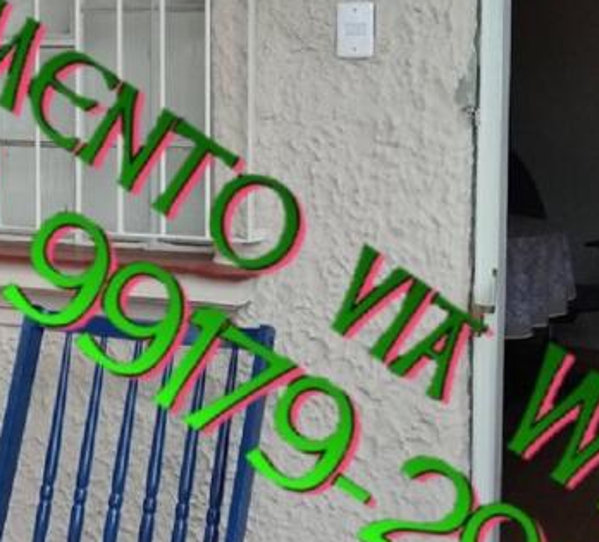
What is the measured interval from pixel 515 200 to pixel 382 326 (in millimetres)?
2413

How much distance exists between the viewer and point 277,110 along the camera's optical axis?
2.62m

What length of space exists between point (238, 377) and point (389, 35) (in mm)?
722

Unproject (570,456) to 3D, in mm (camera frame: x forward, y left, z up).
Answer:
(1553, -314, -215)

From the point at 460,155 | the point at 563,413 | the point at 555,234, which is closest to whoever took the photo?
the point at 563,413

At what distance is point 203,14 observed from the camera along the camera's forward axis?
278cm

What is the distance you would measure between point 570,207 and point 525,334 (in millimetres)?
2839

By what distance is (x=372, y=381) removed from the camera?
260 cm

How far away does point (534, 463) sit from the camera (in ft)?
15.3

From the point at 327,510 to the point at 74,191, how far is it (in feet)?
2.93

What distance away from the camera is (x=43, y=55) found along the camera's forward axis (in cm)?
294

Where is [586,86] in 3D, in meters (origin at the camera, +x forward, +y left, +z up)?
(6.40, -1.37, 0.88)

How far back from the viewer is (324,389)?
148 cm

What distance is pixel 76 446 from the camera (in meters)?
2.85

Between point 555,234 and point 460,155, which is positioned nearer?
point 460,155

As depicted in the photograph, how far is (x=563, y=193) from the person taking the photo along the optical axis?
6.46m

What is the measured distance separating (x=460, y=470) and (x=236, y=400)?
102cm

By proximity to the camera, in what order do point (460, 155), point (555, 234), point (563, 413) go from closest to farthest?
point (563, 413) → point (460, 155) → point (555, 234)

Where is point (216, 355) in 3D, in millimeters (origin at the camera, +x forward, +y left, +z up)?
(2672, 166, -168)

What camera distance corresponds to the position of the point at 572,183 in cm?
644

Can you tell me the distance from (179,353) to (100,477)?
40 cm

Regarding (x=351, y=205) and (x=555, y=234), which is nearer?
(x=351, y=205)
